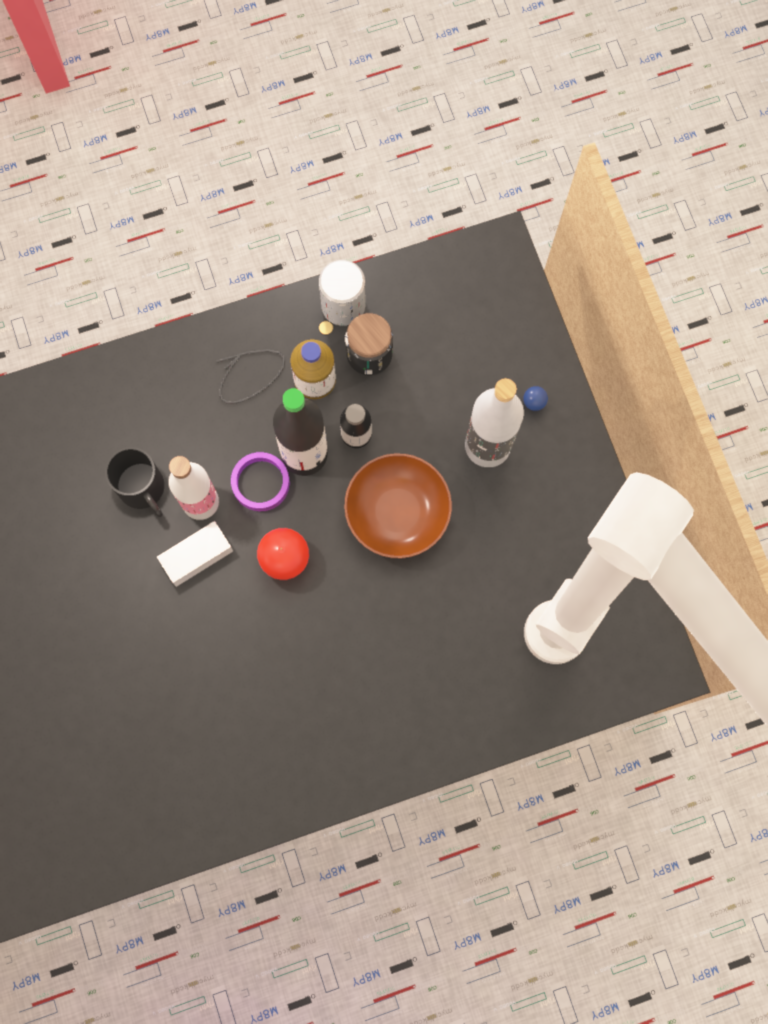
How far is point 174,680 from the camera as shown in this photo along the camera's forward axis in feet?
6.794

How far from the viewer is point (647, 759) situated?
291.1 cm

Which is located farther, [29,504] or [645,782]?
[645,782]

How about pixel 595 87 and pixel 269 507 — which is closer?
pixel 269 507

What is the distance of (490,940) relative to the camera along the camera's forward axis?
2.826m

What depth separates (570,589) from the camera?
168.9cm

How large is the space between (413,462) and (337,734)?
45.0 centimetres

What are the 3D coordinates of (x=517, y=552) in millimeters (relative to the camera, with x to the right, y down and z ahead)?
(216, 66, 2119)

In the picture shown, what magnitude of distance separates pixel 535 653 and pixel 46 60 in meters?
1.978

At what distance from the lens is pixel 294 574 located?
206.2 cm

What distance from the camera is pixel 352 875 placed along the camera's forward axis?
9.363 ft

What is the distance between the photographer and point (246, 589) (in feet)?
6.899

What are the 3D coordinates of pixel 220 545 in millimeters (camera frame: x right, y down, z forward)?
(-260, 53, 2080)

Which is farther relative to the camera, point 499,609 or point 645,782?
point 645,782

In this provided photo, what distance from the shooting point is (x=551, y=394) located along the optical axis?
2.177 m

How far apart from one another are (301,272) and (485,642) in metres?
1.375

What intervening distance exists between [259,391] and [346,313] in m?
0.194
